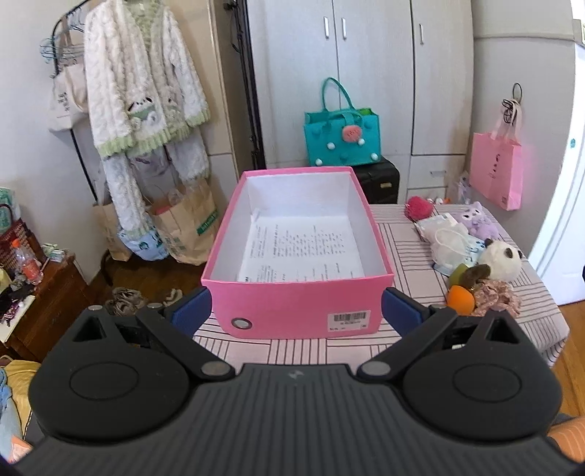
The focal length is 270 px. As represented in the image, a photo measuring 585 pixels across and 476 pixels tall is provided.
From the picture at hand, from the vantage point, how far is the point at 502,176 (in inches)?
32.79

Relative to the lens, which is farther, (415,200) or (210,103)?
(210,103)

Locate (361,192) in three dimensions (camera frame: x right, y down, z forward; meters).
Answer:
(0.105, -0.052, 0.412)

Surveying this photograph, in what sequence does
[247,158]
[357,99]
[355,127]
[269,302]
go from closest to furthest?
[269,302] → [355,127] → [357,99] → [247,158]

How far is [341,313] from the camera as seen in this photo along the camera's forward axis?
0.961ft

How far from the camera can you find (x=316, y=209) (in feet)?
1.767

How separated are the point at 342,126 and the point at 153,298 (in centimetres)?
119.7

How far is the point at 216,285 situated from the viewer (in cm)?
27.3

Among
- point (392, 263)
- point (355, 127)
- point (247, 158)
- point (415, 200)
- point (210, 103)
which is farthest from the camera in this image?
point (247, 158)

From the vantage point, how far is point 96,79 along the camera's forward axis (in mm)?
583

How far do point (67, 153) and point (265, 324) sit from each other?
1392 millimetres

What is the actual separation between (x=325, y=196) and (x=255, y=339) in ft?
0.988

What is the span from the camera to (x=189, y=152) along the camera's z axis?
1190 millimetres

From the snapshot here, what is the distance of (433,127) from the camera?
1131mm

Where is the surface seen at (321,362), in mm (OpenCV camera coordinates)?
(33, 164, 299)

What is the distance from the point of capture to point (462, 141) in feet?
3.820

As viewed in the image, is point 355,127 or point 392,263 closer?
point 392,263

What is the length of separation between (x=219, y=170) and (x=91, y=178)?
728 mm

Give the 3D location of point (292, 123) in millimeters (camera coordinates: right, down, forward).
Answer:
(-8, -444, 1125)

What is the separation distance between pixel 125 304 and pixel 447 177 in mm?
1779

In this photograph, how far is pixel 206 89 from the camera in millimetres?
1112

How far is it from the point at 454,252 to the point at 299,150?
3.074 ft
